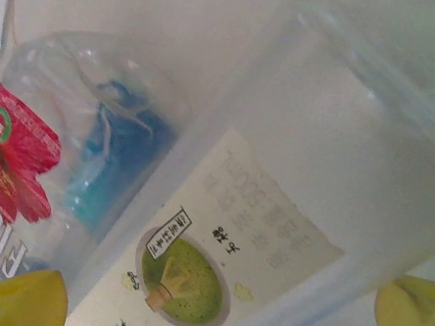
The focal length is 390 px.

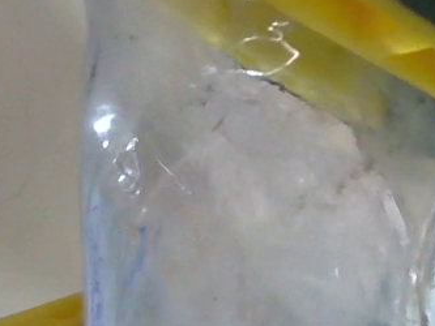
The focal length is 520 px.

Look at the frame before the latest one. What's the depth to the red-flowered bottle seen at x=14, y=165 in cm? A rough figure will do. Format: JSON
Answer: {"value_cm": 13}
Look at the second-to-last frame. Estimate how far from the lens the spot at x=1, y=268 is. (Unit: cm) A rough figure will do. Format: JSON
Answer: {"value_cm": 16}
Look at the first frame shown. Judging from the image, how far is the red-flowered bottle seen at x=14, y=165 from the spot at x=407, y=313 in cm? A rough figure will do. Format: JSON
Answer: {"value_cm": 12}
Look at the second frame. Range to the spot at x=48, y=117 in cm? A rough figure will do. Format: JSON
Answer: {"value_cm": 26}
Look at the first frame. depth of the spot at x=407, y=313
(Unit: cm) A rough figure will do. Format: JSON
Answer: {"value_cm": 8}
